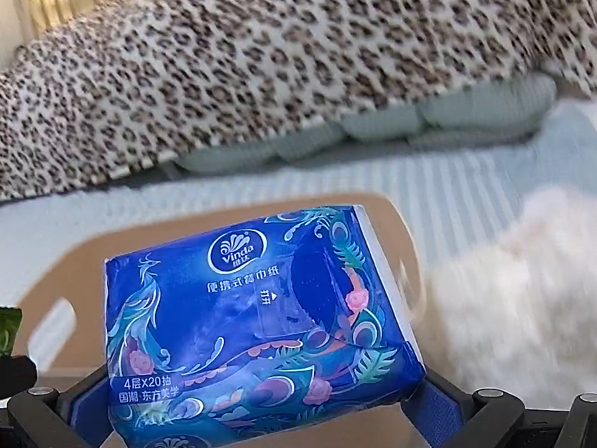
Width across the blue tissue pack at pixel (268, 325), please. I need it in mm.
About 81 millimetres.
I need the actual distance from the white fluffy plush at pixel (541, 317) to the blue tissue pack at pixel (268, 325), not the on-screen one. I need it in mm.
About 195 millimetres.
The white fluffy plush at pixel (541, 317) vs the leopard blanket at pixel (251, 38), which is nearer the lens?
The white fluffy plush.
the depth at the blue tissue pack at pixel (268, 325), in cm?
About 12.1 centimetres.
